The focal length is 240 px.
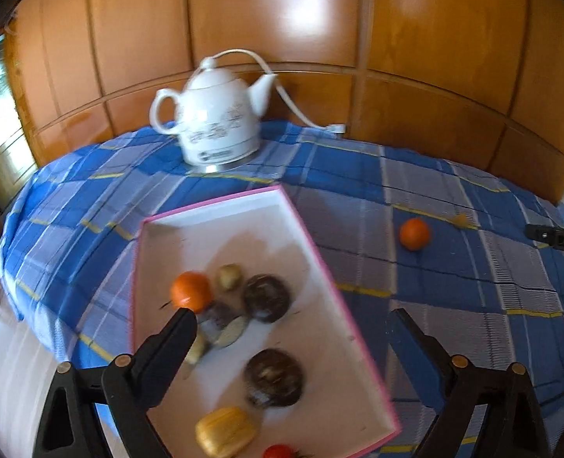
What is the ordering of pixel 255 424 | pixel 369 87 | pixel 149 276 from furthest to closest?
pixel 369 87, pixel 149 276, pixel 255 424

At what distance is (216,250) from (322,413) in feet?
0.671

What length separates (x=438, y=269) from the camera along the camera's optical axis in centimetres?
24.9

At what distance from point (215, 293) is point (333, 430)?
0.561ft

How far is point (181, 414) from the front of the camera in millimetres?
144

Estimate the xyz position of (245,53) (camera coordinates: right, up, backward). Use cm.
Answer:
(-8.4, 38.6, -41.9)

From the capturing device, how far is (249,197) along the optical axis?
11.91 inches

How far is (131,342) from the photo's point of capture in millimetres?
162

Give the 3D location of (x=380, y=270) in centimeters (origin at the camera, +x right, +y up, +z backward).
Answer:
(11.0, -4.6, -25.0)

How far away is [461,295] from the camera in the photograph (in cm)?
21.9

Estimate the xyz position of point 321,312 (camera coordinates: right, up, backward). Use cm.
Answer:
(3.7, -7.8, -21.3)

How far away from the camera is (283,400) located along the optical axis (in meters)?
0.141

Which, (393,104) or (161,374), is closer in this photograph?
(161,374)

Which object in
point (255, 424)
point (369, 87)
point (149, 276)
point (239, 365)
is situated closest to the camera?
point (255, 424)

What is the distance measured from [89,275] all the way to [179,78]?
1.686 ft

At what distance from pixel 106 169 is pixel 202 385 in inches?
21.80

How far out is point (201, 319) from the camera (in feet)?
0.583

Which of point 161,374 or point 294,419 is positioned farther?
point 294,419

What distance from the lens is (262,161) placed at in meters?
0.415

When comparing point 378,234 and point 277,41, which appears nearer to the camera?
point 378,234

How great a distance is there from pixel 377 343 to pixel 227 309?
0.138 m

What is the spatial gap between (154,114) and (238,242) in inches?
12.13

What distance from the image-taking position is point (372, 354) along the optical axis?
18.3 centimetres
